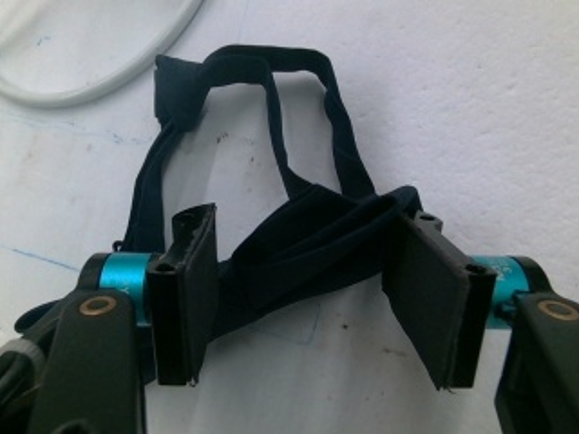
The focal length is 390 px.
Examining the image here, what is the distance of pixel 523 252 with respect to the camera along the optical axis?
0.115 metres

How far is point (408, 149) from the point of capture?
12.5 centimetres

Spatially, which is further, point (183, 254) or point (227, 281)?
point (227, 281)

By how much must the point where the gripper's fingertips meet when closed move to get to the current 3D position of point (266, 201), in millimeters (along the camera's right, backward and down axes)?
(-10, -19, -13)

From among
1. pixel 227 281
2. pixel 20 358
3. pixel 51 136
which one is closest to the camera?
pixel 20 358

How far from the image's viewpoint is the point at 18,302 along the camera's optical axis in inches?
5.96

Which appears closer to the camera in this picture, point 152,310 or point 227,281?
point 152,310

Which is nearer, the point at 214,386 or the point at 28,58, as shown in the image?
the point at 214,386

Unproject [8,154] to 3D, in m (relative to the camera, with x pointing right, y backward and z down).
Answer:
(-0.122, -0.161, -0.027)

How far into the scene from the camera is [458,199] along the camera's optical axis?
121mm

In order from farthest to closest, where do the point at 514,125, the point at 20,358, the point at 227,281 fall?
the point at 514,125, the point at 227,281, the point at 20,358

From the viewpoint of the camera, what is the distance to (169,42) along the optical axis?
0.147 meters

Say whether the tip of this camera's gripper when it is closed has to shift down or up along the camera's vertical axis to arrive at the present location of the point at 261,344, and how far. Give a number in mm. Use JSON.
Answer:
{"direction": "down", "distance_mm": 34}

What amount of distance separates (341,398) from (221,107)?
0.346 ft

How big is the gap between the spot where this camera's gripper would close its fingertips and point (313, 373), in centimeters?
4.3

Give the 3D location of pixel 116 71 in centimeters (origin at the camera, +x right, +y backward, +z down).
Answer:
(-6.8, -14.9, -5.7)

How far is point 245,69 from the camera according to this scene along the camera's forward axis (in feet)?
0.377

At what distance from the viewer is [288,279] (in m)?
0.095

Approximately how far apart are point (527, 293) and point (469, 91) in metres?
0.072

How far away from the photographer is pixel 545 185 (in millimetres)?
116

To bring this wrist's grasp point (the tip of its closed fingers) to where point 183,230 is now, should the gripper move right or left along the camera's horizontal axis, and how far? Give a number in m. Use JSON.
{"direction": "left", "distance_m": 0.025}

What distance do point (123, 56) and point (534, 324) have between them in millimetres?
160

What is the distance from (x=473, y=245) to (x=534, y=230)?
17 millimetres

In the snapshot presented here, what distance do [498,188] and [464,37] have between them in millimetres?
49

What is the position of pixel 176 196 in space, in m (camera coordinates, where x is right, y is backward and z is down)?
(-0.041, -0.141, -0.008)

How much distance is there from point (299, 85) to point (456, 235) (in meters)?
0.070

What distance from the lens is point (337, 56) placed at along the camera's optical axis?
13.4cm
